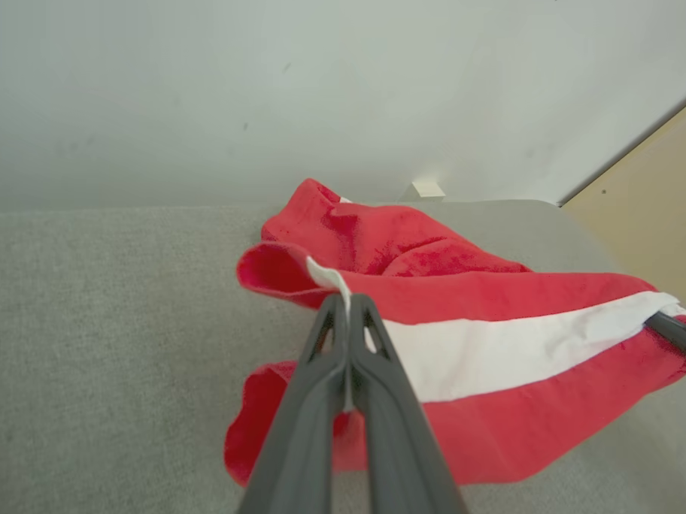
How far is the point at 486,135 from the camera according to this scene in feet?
2.245

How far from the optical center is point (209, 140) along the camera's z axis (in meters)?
0.442

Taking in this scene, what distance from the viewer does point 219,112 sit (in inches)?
16.29

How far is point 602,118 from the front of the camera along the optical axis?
2.639ft

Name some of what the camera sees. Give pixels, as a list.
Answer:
- hem [340, 285]

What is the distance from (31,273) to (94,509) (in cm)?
12.5

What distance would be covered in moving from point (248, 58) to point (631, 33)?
646mm

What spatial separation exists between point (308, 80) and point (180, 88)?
0.143 metres

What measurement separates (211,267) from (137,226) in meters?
0.052

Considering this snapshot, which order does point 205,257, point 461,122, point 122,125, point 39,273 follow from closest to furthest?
point 39,273
point 205,257
point 122,125
point 461,122

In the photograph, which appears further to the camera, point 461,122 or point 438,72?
point 461,122

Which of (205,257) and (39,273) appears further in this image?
(205,257)

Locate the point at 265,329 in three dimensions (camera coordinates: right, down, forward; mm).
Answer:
(-48, 45, 227)

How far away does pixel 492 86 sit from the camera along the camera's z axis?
22.54 inches

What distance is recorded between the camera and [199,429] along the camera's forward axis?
0.575 ft

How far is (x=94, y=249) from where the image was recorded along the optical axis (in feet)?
0.706

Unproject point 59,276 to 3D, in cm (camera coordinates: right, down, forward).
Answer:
(-15.5, 1.1, 19.7)

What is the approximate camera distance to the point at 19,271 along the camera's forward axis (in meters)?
0.189
